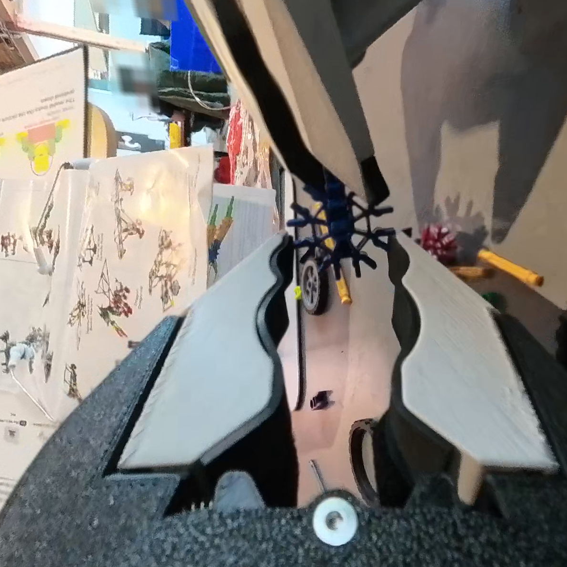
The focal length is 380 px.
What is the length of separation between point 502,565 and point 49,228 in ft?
1.32

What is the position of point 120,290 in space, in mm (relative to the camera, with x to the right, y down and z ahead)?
(-100, 4, 267)

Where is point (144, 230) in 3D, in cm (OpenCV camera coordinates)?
(-8.2, -3.4, 25.6)

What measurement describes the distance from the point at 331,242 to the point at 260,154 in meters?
0.21

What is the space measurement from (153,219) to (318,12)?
7.21 inches

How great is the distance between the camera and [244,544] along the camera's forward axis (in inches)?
2.01

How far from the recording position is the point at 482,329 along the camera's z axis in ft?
0.27

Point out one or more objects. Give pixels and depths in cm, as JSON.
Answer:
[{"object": "edge-on connector", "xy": [333, 204], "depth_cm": 12.8}]

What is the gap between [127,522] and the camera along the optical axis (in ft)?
0.20

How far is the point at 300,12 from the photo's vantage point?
0.09 metres

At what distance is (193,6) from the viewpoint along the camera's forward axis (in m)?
0.15

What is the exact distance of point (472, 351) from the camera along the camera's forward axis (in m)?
0.08

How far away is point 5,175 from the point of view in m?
0.40

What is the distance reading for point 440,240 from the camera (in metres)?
0.15
